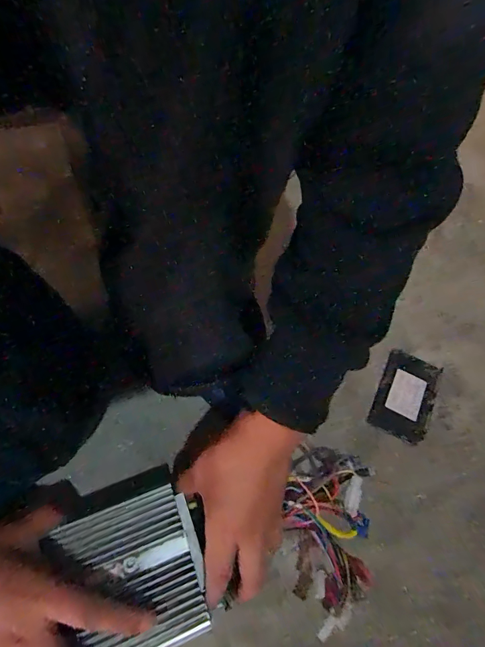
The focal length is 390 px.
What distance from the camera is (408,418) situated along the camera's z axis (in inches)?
18.93

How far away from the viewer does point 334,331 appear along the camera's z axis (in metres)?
0.330

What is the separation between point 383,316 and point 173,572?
0.898 feet

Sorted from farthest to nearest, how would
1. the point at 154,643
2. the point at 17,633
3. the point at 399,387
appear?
1. the point at 399,387
2. the point at 154,643
3. the point at 17,633

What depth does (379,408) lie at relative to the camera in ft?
1.608

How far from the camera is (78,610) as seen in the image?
27.6 centimetres

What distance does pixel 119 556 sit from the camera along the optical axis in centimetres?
32.7

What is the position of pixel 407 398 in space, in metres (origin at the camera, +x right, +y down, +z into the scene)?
(0.209, 0.095, 0.492)

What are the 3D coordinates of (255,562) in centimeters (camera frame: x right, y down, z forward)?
(1.1, 19.5, 31.7)

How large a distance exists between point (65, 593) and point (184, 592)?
93 mm

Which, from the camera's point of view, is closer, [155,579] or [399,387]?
[155,579]

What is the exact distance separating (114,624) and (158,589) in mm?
46

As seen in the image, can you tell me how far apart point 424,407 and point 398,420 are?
34 millimetres

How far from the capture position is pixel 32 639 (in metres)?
0.261

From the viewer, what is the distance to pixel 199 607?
1.027 ft

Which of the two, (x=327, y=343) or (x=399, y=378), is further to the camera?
(x=399, y=378)

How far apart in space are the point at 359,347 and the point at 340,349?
0.052 feet

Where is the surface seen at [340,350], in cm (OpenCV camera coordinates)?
(8.3, 2.3, 32.7)

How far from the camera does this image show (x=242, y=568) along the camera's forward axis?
0.317 meters

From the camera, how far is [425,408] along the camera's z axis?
477 millimetres

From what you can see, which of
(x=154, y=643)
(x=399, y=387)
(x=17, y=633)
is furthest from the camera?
(x=399, y=387)

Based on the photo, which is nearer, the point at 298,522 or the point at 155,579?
the point at 155,579

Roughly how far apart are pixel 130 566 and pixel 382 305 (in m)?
0.299
